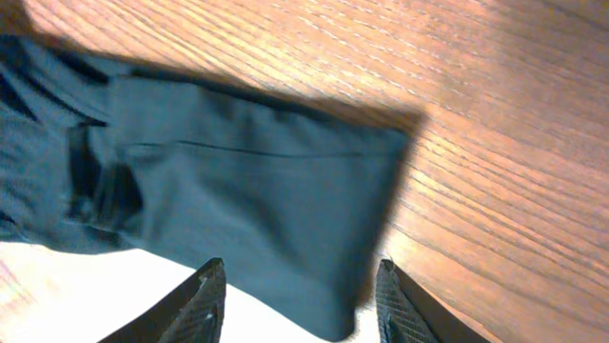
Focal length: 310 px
Lining my fingers up with the black garment located at column 188, row 170 takes a sideways move of 8.8 cm left.
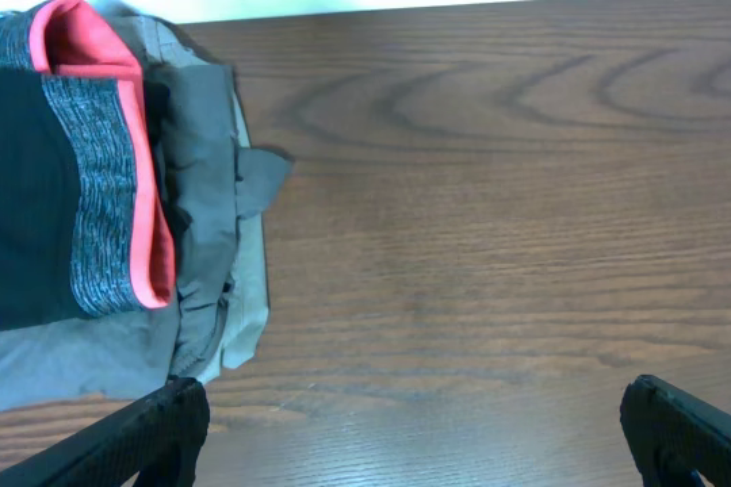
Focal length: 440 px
Lining my fingers up with the black fabric located at column 30, row 194 takes a sideways move of 23.3 cm left.
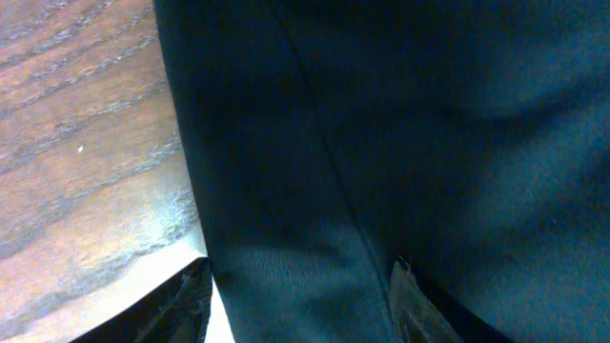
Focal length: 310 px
Lining my fingers up with the black garment located at column 395, row 120 takes a sideways move of 2.8 cm right.
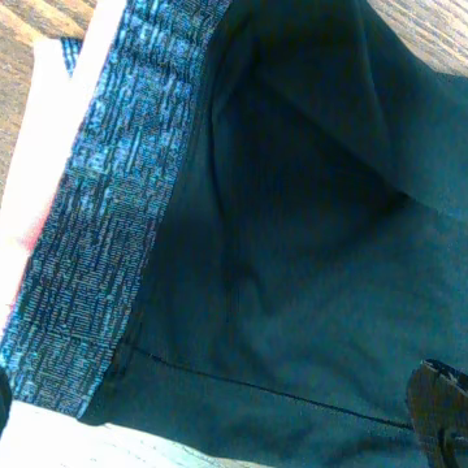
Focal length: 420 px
Lining my fingers up with the garment located at column 336, row 216 takes a sideways move of 5.7 cm right.
